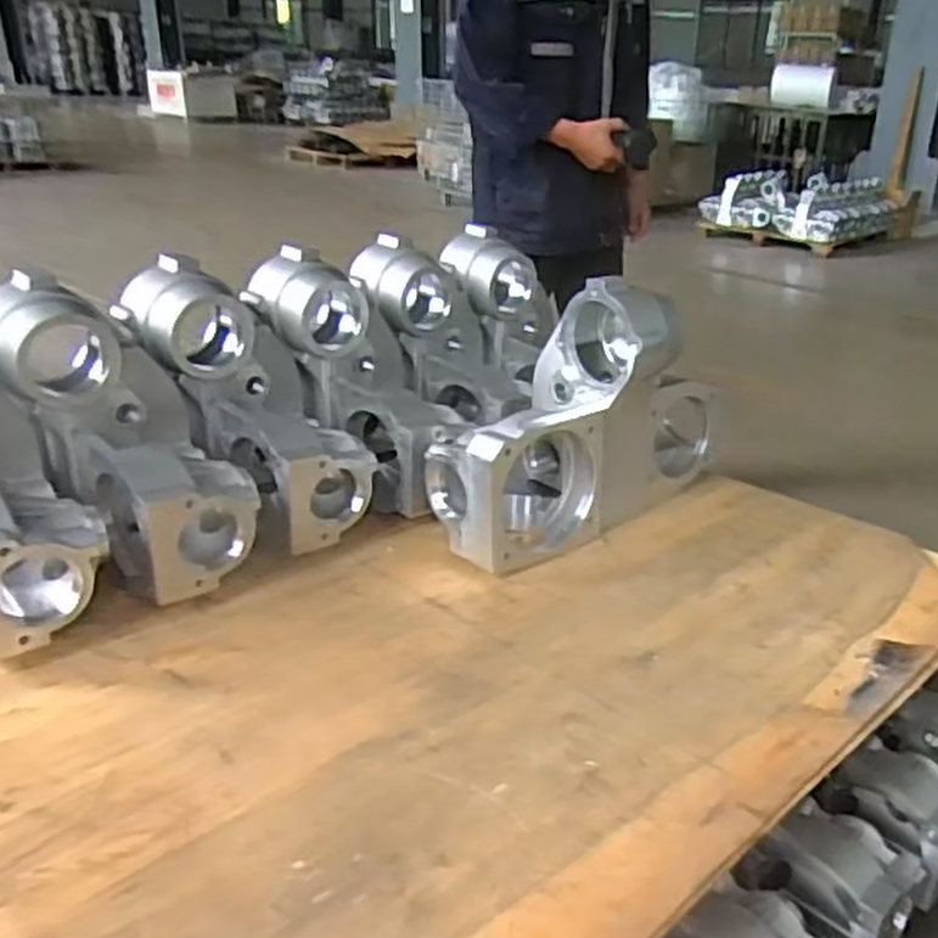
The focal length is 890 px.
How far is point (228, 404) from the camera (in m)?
1.050
